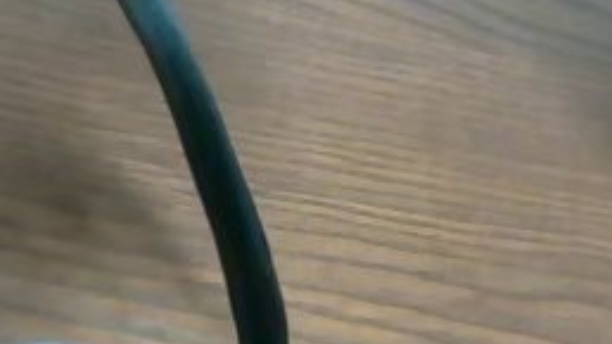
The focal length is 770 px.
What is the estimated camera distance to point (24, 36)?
1.108 ft

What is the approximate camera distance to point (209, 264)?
0.347 meters

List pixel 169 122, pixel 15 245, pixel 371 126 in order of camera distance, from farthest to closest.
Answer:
pixel 371 126, pixel 169 122, pixel 15 245

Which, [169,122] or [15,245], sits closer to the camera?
[15,245]

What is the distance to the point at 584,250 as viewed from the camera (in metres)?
0.442

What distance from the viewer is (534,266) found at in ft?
1.390

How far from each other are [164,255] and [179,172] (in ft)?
0.128

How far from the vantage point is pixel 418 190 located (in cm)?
40.4

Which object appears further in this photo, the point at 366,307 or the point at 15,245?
the point at 366,307

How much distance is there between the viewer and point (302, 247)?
369mm

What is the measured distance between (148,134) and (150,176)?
2.0 cm

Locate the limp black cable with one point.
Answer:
(217,183)

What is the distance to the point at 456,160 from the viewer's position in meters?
0.419

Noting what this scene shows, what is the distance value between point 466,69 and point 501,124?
36 millimetres

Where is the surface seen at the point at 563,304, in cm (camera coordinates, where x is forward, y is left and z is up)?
(42.6, -14.2, -7.4)

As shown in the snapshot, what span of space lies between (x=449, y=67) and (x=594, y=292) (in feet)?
0.494

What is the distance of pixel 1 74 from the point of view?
0.329m

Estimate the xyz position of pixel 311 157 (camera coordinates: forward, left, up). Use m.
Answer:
(0.382, -0.002, 0.006)
